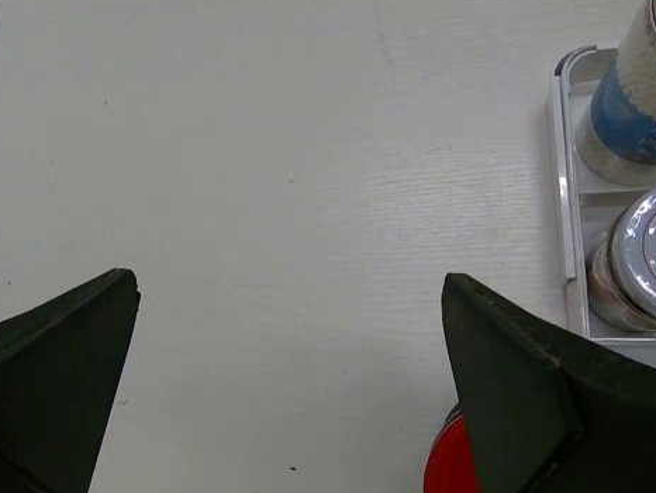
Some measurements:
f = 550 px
the depth at point x=125, y=219?
About 418 millimetres

the depth at point x=180, y=292?
About 395 millimetres

the depth at point x=252, y=19?
About 425 millimetres

the depth at point x=225, y=486?
About 360 millimetres

the depth at point x=539, y=458?
About 88 millimetres

the depth at point x=86, y=172?
About 437 millimetres

If you stretched a string from point x=180, y=292 straight to point x=86, y=172, how long would it be?
About 136 millimetres

Looking at this photo, what's the depth of point x=484, y=119?
About 363 millimetres

